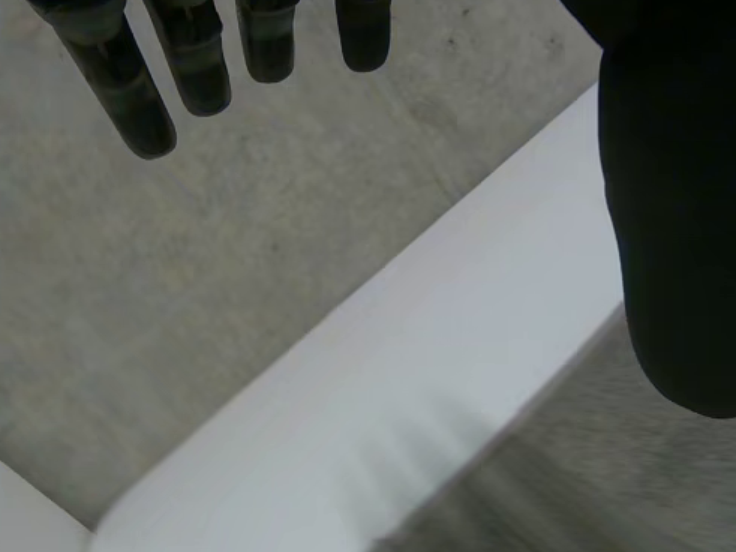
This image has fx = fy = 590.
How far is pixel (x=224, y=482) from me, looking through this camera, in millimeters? 521 mm or so.
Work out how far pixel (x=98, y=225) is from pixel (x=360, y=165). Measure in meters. Around 0.285 m, point to point.
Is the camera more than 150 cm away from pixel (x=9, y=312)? no
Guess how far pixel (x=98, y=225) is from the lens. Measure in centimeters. 60.8 cm.
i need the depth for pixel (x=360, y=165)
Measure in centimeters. Estimated at 67.5 cm.
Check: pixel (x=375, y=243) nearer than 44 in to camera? yes
